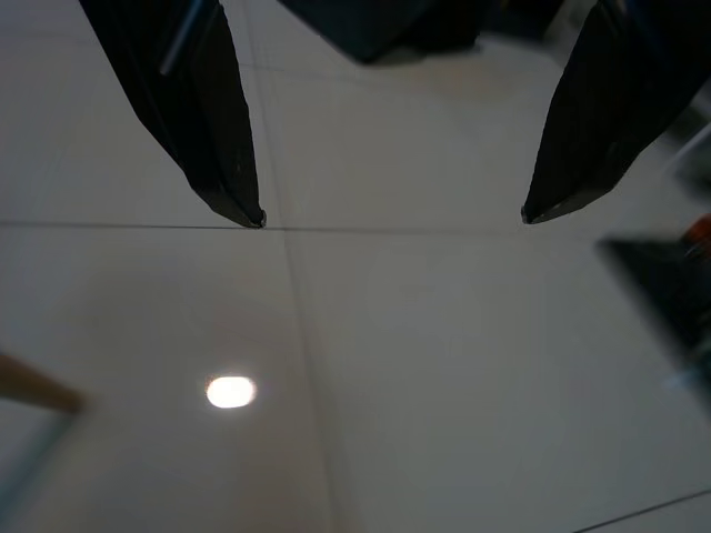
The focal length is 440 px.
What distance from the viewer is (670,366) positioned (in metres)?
0.880

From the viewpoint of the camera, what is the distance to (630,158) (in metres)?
0.082

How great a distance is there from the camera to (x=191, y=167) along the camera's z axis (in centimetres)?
7.9

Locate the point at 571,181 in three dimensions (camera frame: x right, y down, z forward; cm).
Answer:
(4.5, -1.9, 9.1)

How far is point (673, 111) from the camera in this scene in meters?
0.074

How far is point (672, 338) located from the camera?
0.936 meters

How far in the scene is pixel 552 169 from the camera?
98mm

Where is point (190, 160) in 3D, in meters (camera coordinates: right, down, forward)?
(-0.029, -0.020, 0.078)

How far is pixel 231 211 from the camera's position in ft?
0.344

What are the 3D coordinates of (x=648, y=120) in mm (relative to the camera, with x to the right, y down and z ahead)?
(50, -26, 75)

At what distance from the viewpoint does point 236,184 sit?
0.299 feet

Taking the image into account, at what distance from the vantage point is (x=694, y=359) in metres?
0.919
